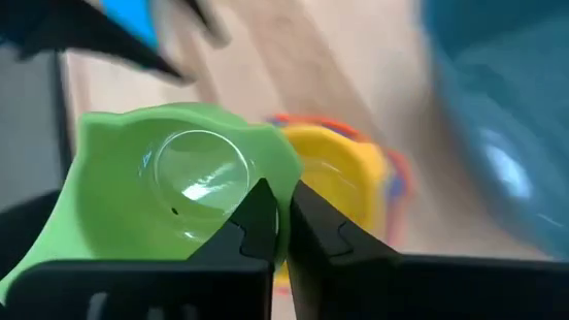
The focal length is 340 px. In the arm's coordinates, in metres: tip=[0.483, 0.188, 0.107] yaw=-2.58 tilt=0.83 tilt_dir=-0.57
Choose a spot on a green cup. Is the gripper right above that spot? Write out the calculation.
Green cup: at (171, 163)
Spot straight below the gripper: (333, 224)
Error right in the image: about -0.036 m
Error up in the image: about 0.012 m
Image right, in the arm's axes = (cos(yaw), sin(yaw)) = (cos(-2.58), sin(-2.58)) = (-0.846, -0.533)
Image up, in the arm's axes = (-sin(yaw), cos(yaw)) = (0.533, -0.846)
Move = error right * image right + error up * image up = -0.036 * (-0.846, -0.533) + 0.012 * (0.533, -0.846) = (0.037, 0.009) m
New position = tip + move = (0.483, 0.188) + (0.037, 0.009) = (0.520, 0.197) m
Distance to move = sqrt(0.037^2 + 0.009^2) = 0.038 m
Lined up (within 0.02 m)? 0.038 >= 0.02, so no
